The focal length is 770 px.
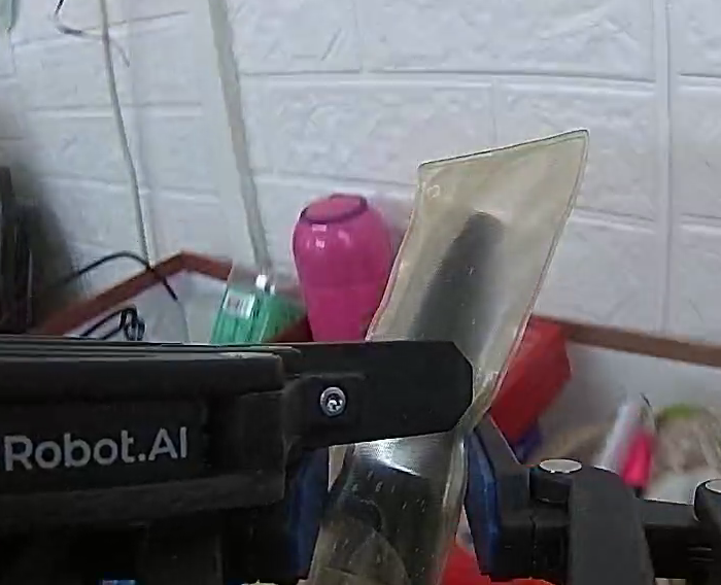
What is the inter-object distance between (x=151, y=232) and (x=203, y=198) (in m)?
0.101

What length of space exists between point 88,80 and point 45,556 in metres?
0.702

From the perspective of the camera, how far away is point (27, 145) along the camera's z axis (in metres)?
0.828

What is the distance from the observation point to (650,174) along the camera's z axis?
390 mm

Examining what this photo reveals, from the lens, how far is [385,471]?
12.3cm

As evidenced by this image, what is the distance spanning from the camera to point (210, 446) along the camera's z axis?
0.078m

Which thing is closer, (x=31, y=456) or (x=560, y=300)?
(x=31, y=456)

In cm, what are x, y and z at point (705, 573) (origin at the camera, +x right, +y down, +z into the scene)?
(4.2, 3.5, 8.3)

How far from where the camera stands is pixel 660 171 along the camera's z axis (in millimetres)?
385

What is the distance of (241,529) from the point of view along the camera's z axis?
8.6 cm

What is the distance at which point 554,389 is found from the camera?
0.446 metres

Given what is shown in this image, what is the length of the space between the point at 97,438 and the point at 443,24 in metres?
0.409

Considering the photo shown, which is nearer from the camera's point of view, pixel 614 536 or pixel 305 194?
pixel 614 536

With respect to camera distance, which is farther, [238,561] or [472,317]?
[472,317]

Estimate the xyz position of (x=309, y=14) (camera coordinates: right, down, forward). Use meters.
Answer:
(-0.036, -0.186, 0.493)

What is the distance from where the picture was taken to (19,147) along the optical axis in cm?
84.5

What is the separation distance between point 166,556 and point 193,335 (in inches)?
22.85
